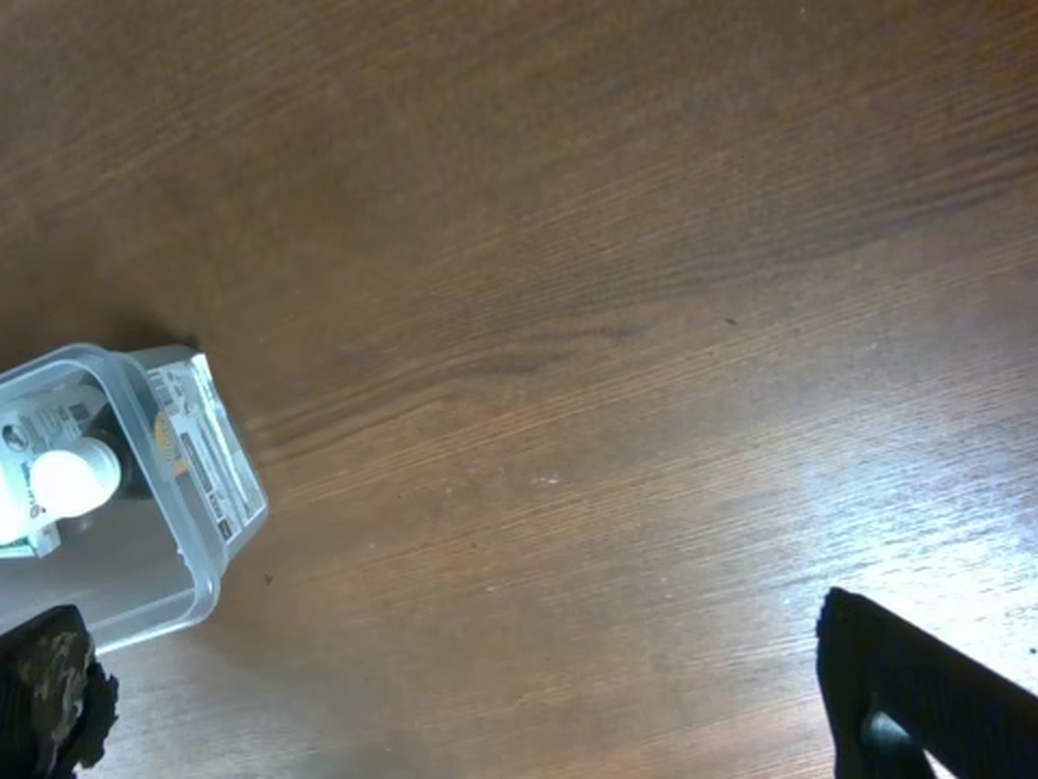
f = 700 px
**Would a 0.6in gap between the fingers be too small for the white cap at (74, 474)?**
Yes.

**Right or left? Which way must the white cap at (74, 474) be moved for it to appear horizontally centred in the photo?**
Right.

